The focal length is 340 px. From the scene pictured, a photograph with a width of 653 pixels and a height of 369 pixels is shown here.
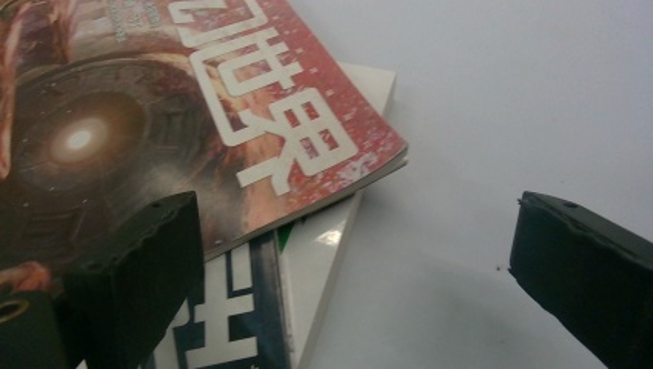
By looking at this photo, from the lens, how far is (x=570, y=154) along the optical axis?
0.463 ft

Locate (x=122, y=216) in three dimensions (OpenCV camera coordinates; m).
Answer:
(-0.058, 0.009, 0.095)

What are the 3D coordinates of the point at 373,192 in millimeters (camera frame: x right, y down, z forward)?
(20, 4, 141)

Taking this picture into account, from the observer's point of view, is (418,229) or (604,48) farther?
(604,48)

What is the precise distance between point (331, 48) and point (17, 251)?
160 mm

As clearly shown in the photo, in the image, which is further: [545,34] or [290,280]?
[545,34]

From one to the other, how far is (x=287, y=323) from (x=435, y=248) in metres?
0.063

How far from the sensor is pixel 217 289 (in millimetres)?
101

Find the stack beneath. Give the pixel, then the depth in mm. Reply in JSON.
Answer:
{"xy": [316, 260], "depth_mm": 110}

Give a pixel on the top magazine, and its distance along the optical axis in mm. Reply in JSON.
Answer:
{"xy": [254, 131], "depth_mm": 106}

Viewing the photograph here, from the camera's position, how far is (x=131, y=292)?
6.1 cm

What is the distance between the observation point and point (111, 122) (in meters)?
0.116

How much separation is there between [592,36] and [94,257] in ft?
0.751

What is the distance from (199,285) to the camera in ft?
0.335

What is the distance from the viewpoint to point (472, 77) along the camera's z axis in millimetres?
167

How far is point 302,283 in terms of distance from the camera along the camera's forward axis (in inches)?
4.20

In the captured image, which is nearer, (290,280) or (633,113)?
(290,280)

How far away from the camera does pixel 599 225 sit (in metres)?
0.067

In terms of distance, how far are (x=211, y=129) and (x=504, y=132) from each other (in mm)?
124
